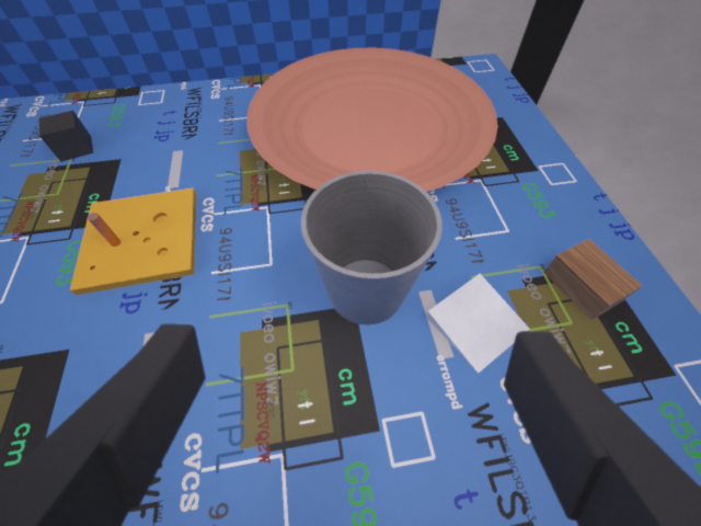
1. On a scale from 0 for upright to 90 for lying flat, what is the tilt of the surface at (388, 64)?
65°
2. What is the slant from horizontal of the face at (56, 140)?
90°
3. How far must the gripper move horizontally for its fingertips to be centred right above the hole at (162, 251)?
20.9 cm
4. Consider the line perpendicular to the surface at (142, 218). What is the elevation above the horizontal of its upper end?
90°
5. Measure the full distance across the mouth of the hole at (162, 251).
0.9 cm
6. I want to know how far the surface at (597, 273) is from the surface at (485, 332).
9.4 cm
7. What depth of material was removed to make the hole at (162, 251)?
0.4 cm
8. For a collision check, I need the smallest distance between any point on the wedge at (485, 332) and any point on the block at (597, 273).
4.6 cm
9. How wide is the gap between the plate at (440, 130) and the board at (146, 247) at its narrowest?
6.9 cm
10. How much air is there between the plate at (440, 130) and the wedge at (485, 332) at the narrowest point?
8.3 cm
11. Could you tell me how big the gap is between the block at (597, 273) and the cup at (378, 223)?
11.2 cm
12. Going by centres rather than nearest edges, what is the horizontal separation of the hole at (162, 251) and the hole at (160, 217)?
3.9 cm
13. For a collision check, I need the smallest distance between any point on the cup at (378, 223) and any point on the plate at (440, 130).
4.3 cm
